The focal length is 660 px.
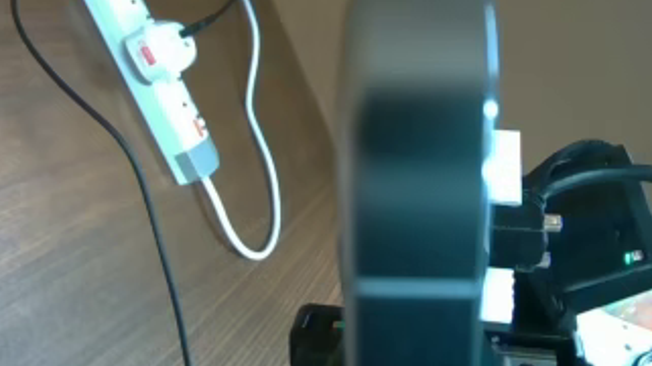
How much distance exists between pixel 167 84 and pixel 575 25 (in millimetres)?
579

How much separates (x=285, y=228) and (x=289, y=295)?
0.279 ft

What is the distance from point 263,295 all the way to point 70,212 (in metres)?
0.254

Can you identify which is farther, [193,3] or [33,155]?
[193,3]

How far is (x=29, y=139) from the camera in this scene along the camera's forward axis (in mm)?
504

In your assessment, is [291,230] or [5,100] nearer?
[5,100]

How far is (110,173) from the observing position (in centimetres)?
56.9

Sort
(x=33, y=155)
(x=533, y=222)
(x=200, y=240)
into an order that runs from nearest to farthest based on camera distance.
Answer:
(x=533, y=222) < (x=33, y=155) < (x=200, y=240)

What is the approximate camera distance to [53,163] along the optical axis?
0.516 metres

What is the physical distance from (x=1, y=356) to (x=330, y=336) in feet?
0.939

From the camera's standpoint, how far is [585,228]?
26.7cm

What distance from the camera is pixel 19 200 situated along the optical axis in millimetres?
478

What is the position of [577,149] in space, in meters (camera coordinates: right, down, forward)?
(0.112, -0.015, 0.282)

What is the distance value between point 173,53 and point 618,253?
45.1 cm

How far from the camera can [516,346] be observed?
0.746 feet

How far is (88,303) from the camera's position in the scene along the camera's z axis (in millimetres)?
505

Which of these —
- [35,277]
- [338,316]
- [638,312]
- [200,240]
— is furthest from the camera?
[638,312]

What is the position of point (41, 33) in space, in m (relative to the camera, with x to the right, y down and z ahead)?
(-0.224, -0.120, 0.548)

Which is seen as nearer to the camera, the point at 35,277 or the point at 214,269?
the point at 35,277

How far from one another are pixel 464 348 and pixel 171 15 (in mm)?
726

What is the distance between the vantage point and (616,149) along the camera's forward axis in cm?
27.4

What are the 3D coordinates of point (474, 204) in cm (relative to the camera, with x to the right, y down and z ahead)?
(1.1, 0.2, 5.0)

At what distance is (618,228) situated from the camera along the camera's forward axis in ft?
0.866
